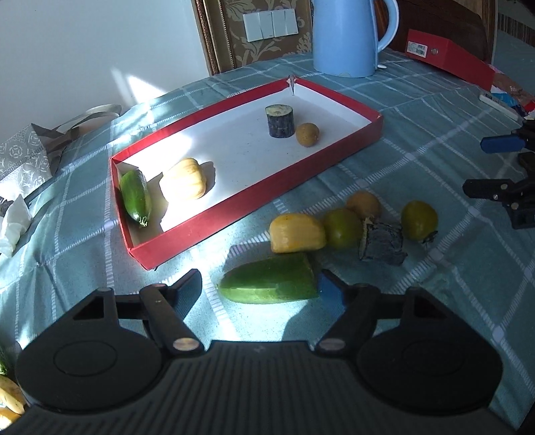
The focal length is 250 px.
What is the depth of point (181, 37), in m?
0.555
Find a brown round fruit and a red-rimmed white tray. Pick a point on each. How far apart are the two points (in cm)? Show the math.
Brown round fruit: at (307, 133), depth ≈ 27.5 cm
Red-rimmed white tray: at (249, 168), depth ≈ 27.7 cm
Gap in the image plane ≈ 7.8 cm
Depth gap = 27.7 - 27.5 = 0.2 cm
Straight-line distance = sqrt(gap in the image plane^2 + depth gap^2) = sqrt(7.8^2 + 0.2^2) = 7.8 cm
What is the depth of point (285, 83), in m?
0.378
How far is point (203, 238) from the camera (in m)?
0.219
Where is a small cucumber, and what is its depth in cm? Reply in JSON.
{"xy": [132, 184], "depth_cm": 23.9}
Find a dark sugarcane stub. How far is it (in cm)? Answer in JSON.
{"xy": [281, 124], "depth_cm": 29.4}
